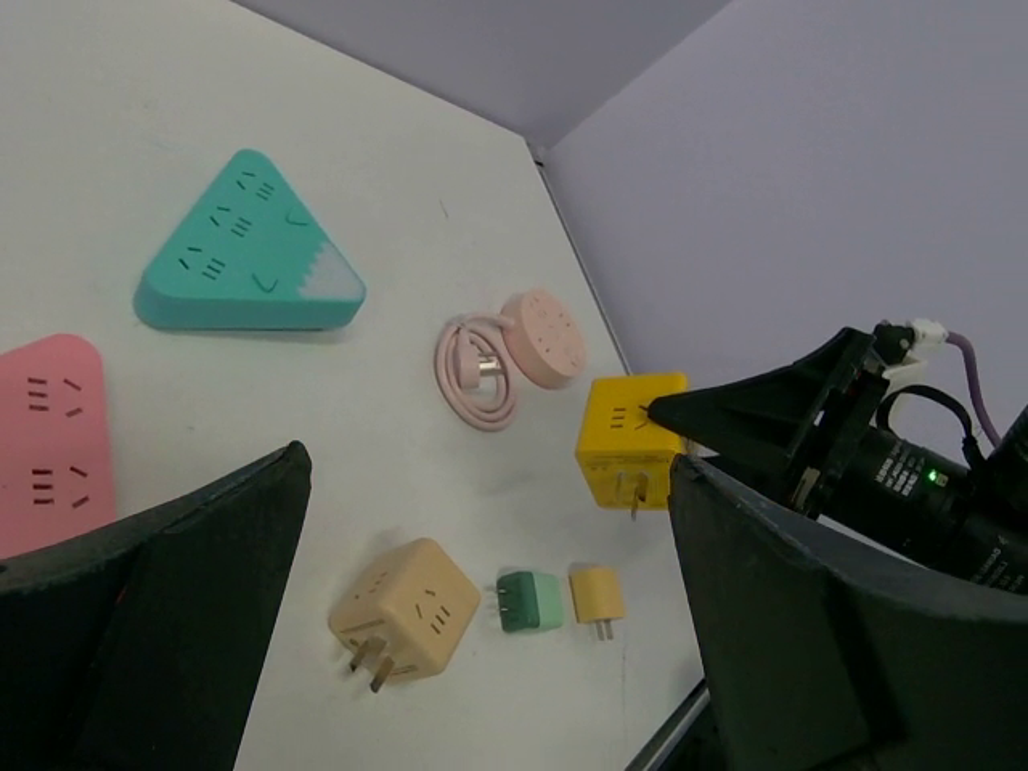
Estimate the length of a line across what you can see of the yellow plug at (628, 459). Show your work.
Physical size ≈ 7.8 cm
Endpoints: (626, 507), (633, 376)
Apparent size = sqrt((633 - 626)^2 + (507 - 376)^2) = 131 px
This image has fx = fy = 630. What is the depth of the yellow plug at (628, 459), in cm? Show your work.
Distance = focal length * physical size / apparent size = 630 * 7.8 / 131 = 37.5 cm
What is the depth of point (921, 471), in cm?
31.0
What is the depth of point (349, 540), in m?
0.396
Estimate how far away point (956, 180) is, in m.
0.639
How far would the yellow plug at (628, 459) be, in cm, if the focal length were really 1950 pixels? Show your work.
Distance = focal length * physical size / apparent size = 1950 * 7.8 / 131 = 116.1 cm
